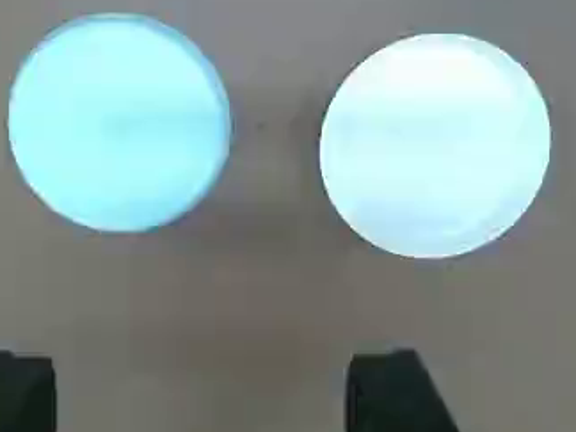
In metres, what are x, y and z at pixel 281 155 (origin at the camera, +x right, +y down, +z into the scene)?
(-0.006, -0.051, 0.570)

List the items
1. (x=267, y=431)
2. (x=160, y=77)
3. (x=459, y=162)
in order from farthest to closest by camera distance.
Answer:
1. (x=267, y=431)
2. (x=459, y=162)
3. (x=160, y=77)

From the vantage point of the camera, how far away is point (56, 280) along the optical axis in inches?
23.47

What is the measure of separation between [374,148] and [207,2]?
0.179 metres

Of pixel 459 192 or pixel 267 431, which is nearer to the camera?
pixel 459 192

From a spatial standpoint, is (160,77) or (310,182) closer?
(160,77)

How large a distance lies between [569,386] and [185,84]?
1.440 ft

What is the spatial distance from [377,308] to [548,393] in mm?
180

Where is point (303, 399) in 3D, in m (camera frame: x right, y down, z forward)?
(0.013, 0.164, 0.643)

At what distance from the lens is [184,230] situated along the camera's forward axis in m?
0.587

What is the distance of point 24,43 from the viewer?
0.531 metres

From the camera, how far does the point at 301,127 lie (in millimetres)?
563

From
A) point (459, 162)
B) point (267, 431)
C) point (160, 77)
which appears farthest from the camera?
point (267, 431)

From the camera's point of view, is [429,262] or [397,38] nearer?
[397,38]

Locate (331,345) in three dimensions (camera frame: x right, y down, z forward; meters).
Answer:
(0.038, 0.114, 0.627)

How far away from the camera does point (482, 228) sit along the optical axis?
58.3 centimetres

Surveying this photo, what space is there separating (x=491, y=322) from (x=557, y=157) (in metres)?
0.156

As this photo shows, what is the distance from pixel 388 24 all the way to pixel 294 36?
0.076 meters

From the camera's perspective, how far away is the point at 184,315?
612 mm

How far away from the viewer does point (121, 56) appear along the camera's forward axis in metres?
0.507

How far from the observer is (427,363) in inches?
25.09

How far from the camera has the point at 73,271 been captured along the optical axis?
59.4 centimetres

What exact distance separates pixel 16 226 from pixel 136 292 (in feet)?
0.383
